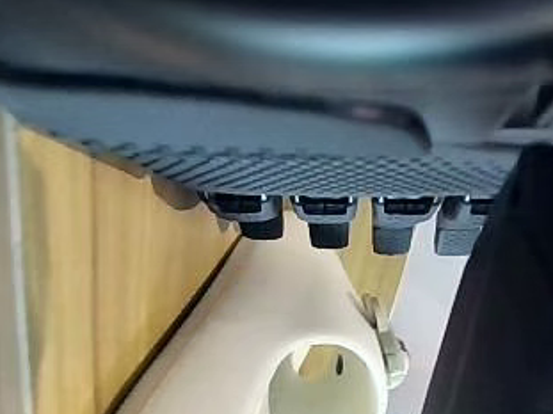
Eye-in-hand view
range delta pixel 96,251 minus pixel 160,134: 21 mm
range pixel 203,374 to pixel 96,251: 46 mm
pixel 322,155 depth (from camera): 72 mm
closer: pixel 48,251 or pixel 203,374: Pixel 48,251
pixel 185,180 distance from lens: 93 mm
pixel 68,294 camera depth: 91 mm
